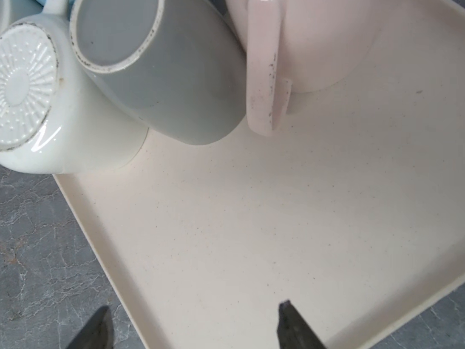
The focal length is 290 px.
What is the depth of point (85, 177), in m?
0.258
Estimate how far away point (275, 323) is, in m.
0.181
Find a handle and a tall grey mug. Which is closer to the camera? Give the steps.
Handle: pixel (267, 90), depth ≈ 14.1 cm
Tall grey mug: pixel (157, 47), depth ≈ 12.0 cm
Comparison: 12.0 < 14.1
Answer: tall grey mug
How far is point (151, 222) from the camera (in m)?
0.225
